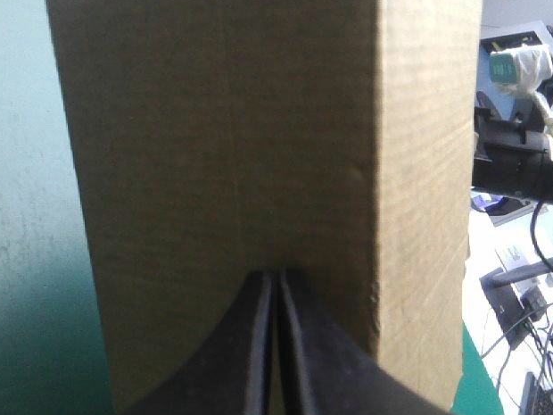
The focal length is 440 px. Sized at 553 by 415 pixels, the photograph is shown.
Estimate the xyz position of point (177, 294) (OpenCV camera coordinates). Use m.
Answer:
(-0.031, 0.027, 0.141)

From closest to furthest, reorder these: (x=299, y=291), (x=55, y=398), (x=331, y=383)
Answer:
(x=331, y=383) → (x=299, y=291) → (x=55, y=398)

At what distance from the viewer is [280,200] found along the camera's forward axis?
0.12 m

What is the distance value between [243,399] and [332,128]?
6.4 centimetres

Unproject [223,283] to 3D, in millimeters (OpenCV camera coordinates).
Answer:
(-16, 22, 132)

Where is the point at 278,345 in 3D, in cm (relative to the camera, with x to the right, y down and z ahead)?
(0.1, 3.5, 11.3)

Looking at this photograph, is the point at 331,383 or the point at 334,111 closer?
the point at 331,383

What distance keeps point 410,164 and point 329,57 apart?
0.139ft

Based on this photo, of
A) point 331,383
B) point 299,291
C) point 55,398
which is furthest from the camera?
point 55,398

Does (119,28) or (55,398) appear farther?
(55,398)

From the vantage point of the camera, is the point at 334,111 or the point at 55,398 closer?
the point at 334,111

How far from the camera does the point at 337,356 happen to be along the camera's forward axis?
7.7 centimetres

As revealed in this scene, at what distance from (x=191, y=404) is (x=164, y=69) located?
89 mm

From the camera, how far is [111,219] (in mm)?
145

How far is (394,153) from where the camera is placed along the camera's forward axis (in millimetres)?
112

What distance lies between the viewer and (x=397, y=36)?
0.10m

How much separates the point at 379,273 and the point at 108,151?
90mm

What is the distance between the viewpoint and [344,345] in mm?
81

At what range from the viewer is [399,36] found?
0.10m

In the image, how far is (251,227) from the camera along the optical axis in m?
0.12

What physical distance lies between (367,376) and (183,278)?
8.0 centimetres

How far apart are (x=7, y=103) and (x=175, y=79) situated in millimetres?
369

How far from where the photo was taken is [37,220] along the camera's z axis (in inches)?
15.37
